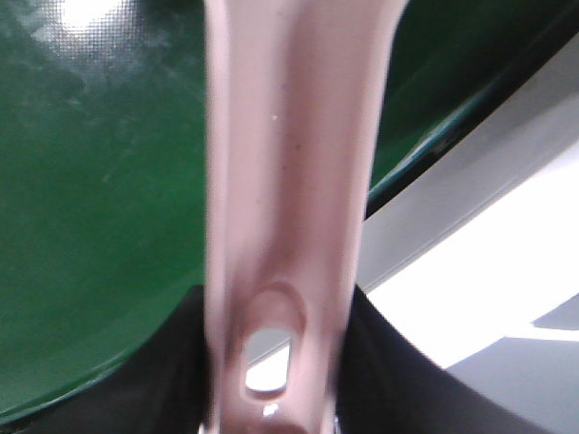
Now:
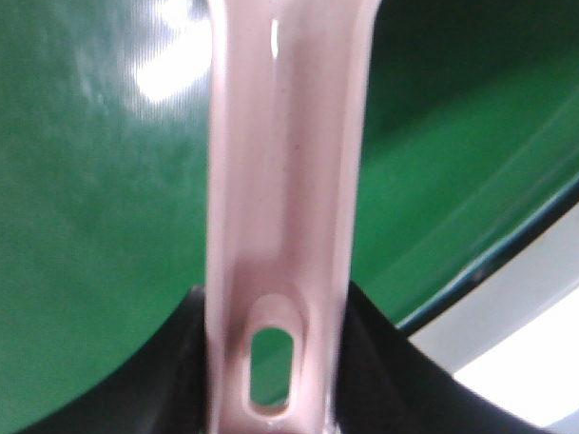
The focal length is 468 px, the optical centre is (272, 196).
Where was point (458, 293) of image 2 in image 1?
[415, 170]
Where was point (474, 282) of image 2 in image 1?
[435, 154]
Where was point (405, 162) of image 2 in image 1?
out of view
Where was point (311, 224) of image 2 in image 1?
moved
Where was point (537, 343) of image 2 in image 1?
[522, 217]
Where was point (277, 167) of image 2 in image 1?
moved
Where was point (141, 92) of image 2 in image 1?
out of view
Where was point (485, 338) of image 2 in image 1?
[451, 216]
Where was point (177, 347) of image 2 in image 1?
on the gripper
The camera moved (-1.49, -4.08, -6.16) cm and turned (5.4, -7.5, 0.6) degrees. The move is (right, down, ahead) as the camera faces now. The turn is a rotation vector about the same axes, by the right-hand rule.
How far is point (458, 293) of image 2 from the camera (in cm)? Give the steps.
Same point in image 1: (415, 170)
Lens distortion: small
With the camera's turn undone = (415, 170) rotated by (-5.4, 7.5, -0.6) degrees = (485, 212)
Disparity in y = 212 - 293 = -81 px
Pixels from centre = 212 - 196 = 16 px
Depth = (focal length · move down - pixels from centre · move ahead) / disparity = (468 · (-4.08) - 16 · (-6.16)) / (-81) = (-1909.44 - (-98.56)) / (-81) = -1810.88 / (-81) = 22.4 cm
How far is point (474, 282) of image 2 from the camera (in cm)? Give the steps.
Same point in image 1: (435, 154)
Lens distortion: small
With the camera's turn undone = (435, 154) rotated by (-5.4, 7.5, -0.6) degrees = (506, 195)
Disparity in y = 195 - 282 = -87 px
Pixels from centre = 195 - 196 = -1 px
Depth = (focal length · move down - pixels from centre · move ahead) / disparity = (468 · (-4.08) - (-1) · (-6.16)) / (-87) = (-1909.44 - 6.16) / (-87) = -1915.6 / (-87) = 22.0 cm
